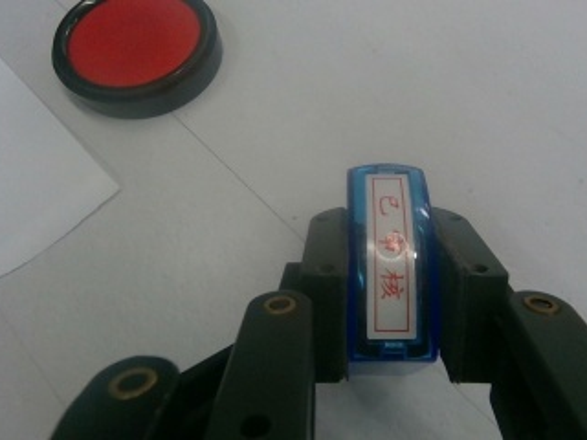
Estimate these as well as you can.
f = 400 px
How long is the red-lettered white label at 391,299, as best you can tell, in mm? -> 38mm.
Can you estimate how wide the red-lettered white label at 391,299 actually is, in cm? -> 1.0cm.
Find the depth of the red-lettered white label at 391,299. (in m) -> 0.085m.
